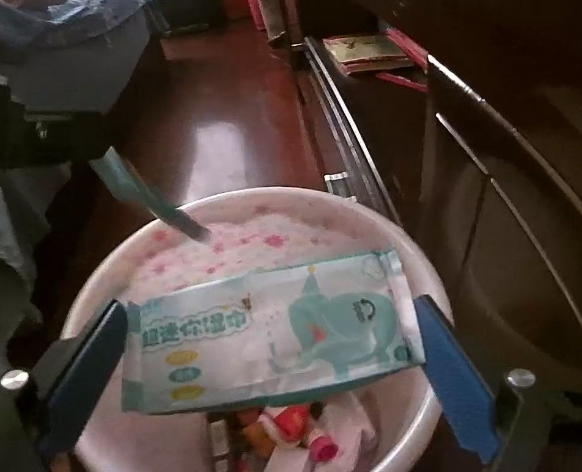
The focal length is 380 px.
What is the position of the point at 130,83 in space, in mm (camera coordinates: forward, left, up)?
(1366, 666, 626)

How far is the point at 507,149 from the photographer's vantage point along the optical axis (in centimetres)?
11.3

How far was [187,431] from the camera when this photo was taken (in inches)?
11.99

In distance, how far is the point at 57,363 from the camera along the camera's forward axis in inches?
2.90

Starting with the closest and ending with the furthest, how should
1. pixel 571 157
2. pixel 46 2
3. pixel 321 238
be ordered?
pixel 571 157 → pixel 321 238 → pixel 46 2

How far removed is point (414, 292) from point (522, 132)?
0.365 ft

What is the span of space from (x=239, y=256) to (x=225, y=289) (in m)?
0.179

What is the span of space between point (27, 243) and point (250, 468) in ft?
2.353

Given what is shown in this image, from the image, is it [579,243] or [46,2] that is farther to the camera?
[46,2]

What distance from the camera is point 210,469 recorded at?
0.980ft

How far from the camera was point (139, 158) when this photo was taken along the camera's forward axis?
1.203 meters

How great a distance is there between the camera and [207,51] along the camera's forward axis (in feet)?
6.336

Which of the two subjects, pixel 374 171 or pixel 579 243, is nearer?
pixel 579 243

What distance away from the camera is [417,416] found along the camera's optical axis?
142 millimetres

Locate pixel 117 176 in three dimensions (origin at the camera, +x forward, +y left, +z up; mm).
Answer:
(117, 59, 19)

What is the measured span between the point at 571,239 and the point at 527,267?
0.027 m

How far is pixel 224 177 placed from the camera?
1.061 meters

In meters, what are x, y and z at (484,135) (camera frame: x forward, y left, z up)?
(0.127, -0.075, 0.036)

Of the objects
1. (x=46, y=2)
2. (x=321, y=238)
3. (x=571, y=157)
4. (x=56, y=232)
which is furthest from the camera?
(x=56, y=232)

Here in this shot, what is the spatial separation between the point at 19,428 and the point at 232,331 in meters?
0.070

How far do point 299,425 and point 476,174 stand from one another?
29.5 cm

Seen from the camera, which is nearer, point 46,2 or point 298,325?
point 298,325

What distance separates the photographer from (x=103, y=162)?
12.9cm
